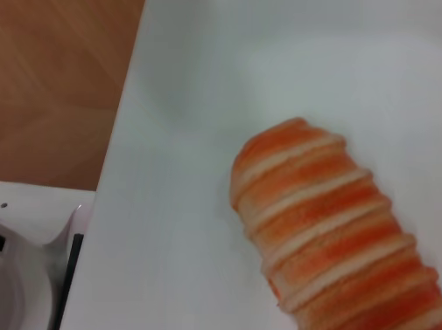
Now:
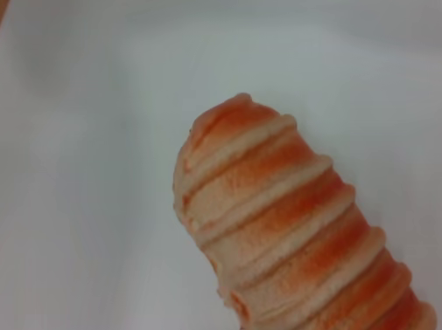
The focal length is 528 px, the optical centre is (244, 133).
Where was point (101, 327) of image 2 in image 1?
[244, 303]
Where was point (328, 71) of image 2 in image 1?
[431, 72]
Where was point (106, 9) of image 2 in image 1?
[223, 26]
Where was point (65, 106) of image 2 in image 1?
[196, 114]
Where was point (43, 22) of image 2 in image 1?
[171, 40]
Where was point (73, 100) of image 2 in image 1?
[203, 108]
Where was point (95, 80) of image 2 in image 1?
[220, 90]
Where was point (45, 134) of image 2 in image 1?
[182, 139]
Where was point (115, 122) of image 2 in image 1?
[239, 126]
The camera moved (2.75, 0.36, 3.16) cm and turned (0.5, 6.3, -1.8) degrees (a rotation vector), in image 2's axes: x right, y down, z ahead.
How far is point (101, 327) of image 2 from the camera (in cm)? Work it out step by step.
Match in image 1: (244, 303)
Lens distortion: small
With the camera's turn undone = (244, 303) rotated by (-0.5, -6.3, 1.8) degrees = (180, 308)
Shift in x = 180 - 101 = 79 px
Pixels from centre = 180 - 244 = -64 px
Depth = (focal length · move right - pixels from centre · move ahead) / shift = (528 · 2.75 - (-64) · 3.16) / 79 = (1452 - (-202.24)) / 79 = 1654.24 / 79 = 20.9 cm
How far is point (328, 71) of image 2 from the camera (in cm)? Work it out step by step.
Match in image 1: (431, 72)
Lens distortion: small
With the camera's turn undone = (431, 72) rotated by (-0.5, -6.3, 1.8) degrees = (369, 83)
Shift in x = 369 - 328 = 41 px
Pixels from centre = 369 - 244 = 125 px
Depth = (focal length · move right - pixels from centre · move ahead) / shift = (528 · 2.75 - 125 · 3.16) / 41 = (1452 - 395) / 41 = 1057 / 41 = 25.8 cm
